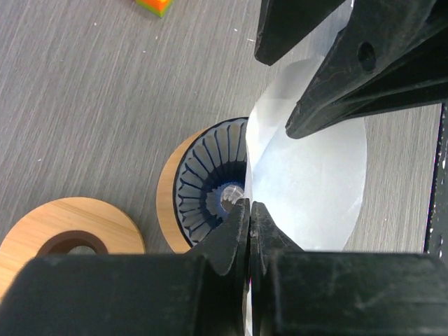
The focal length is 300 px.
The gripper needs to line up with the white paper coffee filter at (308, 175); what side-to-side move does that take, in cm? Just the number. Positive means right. 3.3
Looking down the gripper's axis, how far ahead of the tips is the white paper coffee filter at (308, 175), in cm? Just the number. 2.6
